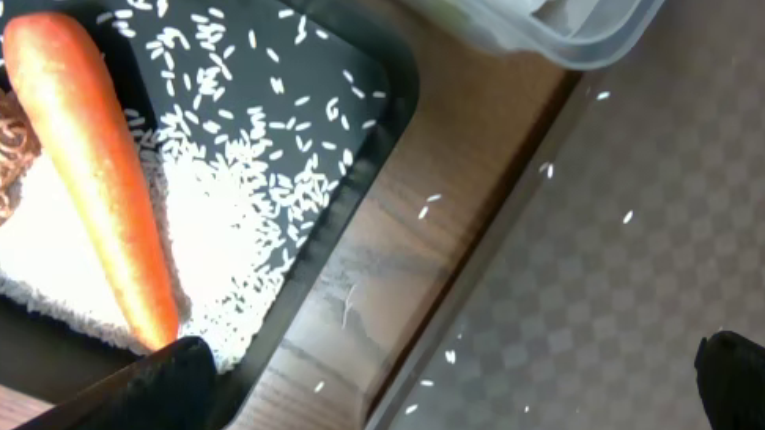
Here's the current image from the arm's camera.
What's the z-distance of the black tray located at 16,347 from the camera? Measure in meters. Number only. 0.207
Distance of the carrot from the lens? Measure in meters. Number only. 0.187
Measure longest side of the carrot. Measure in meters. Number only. 0.131
